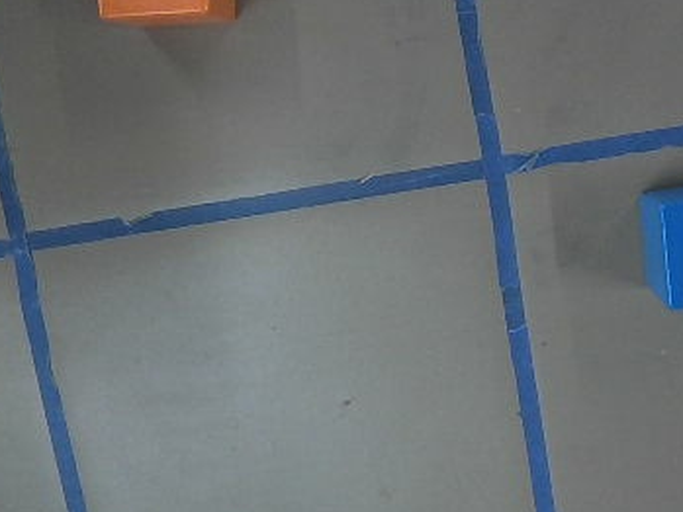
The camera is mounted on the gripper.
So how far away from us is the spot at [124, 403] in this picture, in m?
Around 0.495 meters.
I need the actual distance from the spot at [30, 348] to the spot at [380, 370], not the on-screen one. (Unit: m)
approx 0.182 meters
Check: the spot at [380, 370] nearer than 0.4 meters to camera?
no
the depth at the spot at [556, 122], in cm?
It's roughly 43.8 centimeters from the lens.
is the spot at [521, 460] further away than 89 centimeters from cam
no
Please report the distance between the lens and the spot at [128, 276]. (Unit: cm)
I'd say 48.2 centimeters.
